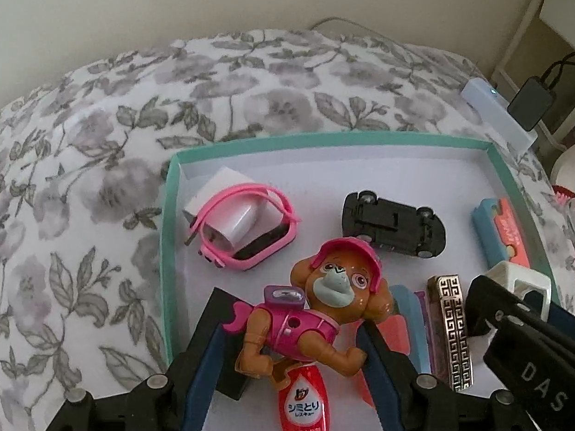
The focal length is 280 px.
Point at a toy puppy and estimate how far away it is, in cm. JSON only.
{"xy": [342, 284], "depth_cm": 11.0}
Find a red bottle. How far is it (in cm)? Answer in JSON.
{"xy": [303, 403], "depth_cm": 13.8}
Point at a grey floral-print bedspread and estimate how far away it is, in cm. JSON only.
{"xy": [70, 280], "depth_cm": 17.9}
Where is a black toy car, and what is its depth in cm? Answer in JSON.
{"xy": [386, 224], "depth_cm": 17.2}
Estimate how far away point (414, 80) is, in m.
0.283
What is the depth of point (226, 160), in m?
0.202
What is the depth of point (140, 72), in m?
0.276
